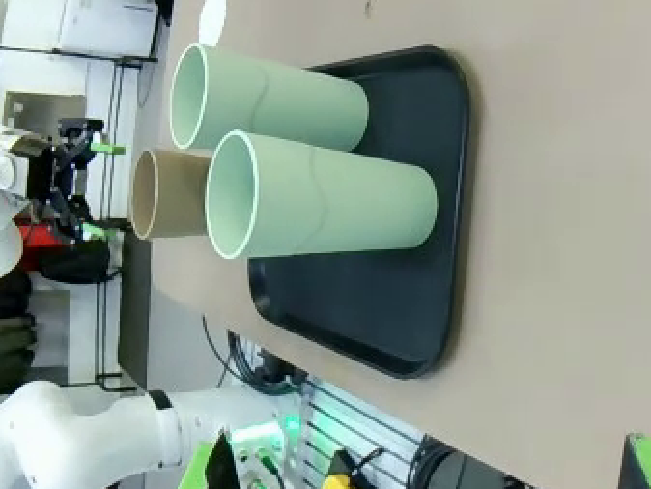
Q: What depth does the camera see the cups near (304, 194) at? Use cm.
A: 46.1 centimetres
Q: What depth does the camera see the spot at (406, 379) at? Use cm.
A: 55.9 centimetres
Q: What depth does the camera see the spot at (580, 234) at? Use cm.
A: 41.5 centimetres
